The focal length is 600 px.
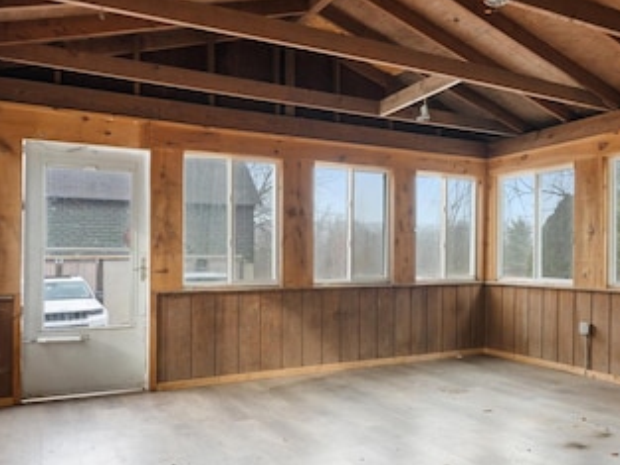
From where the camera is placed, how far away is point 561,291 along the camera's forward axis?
602 cm

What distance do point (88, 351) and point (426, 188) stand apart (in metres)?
3.94

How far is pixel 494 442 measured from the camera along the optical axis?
12.2 ft

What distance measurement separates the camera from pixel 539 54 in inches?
193

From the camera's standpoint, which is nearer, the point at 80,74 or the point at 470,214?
the point at 80,74

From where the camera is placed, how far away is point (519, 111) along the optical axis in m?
6.50

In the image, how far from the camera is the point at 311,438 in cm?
396

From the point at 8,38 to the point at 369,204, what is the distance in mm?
3556

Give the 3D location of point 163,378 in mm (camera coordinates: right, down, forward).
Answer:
(-1284, 1331, 5530)

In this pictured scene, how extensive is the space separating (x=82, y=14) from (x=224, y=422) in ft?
10.3

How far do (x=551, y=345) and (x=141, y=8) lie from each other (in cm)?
493

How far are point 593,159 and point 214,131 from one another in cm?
374

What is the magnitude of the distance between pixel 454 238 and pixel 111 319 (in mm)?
3911

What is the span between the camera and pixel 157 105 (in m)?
5.67

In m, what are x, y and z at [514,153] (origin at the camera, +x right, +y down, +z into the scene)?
(2.41, -0.93, 6.79)

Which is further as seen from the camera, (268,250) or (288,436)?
(268,250)

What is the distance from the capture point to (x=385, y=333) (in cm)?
652

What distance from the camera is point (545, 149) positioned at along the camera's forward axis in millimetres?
6361

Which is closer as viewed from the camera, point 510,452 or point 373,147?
point 510,452

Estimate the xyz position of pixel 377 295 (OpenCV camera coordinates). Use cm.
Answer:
(77, 71, 652)

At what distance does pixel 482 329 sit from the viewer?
7.11m

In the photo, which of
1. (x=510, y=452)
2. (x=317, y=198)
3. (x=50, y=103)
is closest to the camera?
(x=510, y=452)

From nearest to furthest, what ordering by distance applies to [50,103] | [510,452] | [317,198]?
[510,452]
[50,103]
[317,198]
